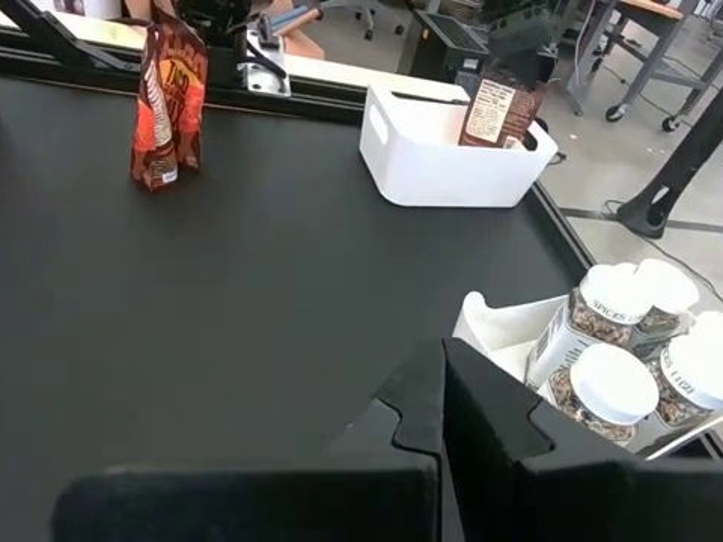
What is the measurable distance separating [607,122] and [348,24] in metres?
1.962

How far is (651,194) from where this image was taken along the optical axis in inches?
85.50

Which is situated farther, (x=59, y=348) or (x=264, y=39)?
(x=264, y=39)

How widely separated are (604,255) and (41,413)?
6.922ft

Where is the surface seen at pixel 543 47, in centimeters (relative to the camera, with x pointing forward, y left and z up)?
(43.1, -16.4, 20.2)

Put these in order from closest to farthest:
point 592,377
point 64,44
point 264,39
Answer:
point 592,377
point 64,44
point 264,39

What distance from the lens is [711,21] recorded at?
13.249 ft

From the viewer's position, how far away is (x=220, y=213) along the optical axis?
1.465ft

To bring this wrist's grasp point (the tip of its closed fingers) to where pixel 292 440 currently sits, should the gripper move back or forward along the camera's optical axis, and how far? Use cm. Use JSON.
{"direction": "forward", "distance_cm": 20.2}

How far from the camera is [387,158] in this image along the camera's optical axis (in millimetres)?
500

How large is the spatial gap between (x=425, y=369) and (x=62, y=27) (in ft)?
1.931

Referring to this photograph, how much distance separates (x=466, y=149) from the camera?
1.595 feet

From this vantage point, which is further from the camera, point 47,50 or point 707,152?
point 707,152

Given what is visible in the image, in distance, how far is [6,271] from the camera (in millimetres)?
352

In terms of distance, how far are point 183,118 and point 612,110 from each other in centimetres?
351.6

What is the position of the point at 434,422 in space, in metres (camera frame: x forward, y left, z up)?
(0.067, -0.010, -0.021)

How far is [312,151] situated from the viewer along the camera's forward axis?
0.559 metres

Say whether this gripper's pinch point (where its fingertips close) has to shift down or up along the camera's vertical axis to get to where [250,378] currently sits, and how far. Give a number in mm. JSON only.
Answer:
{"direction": "down", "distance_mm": 54}

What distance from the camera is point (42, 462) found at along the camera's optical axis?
270 mm

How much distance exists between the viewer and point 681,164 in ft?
6.698

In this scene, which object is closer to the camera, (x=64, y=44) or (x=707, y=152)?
(x=64, y=44)

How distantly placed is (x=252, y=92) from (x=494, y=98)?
279mm

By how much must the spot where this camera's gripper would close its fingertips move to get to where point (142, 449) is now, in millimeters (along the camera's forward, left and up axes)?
(179, 143, -83)

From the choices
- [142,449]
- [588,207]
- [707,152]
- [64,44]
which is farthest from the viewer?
[588,207]

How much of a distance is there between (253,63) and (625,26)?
423.6 centimetres

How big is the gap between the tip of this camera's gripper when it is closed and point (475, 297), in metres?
0.224

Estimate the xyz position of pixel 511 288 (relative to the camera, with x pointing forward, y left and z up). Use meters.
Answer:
(0.468, -0.146, -0.017)
